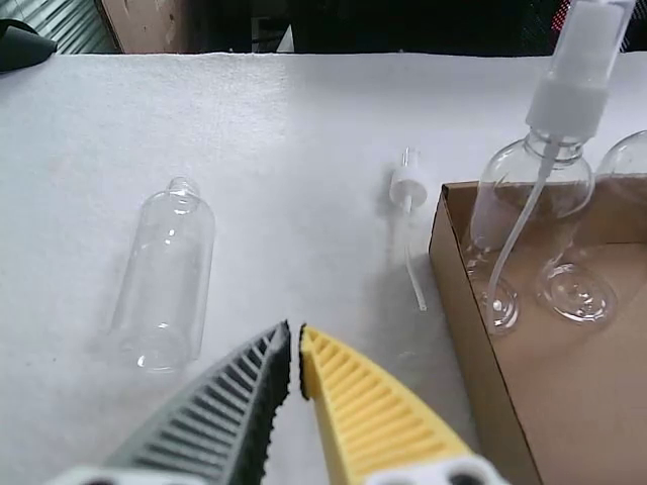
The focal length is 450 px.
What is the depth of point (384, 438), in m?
0.088
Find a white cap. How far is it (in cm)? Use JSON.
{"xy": [569, 100], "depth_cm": 14.8}
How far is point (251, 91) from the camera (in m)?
0.395
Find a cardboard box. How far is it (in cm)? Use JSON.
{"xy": [558, 389], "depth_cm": 21.0}
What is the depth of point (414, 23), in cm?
53.0
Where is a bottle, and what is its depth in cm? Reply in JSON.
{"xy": [158, 318], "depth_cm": 23.9}
